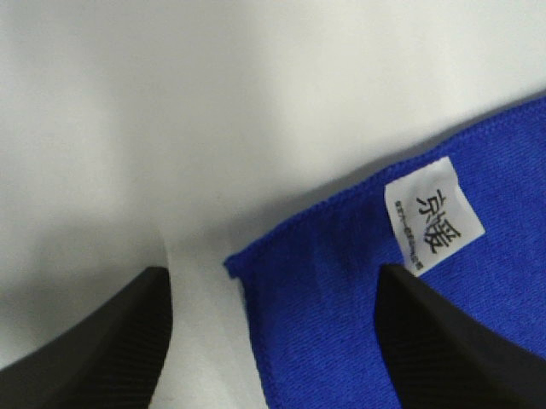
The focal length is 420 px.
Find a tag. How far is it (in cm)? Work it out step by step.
Location: (434, 217)
Endpoints: (408, 175), (449, 256)
Size in pixels = √((449 − 408)² + (256 − 175)²) = 91 px
Actual size ≈ 2.8 cm
Distance from the camera = focal length × actual size / size in pixels = 420 × 2.8 / 91 = 12.9 cm
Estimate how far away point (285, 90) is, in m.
0.126
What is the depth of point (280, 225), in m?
0.130
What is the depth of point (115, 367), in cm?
8.2
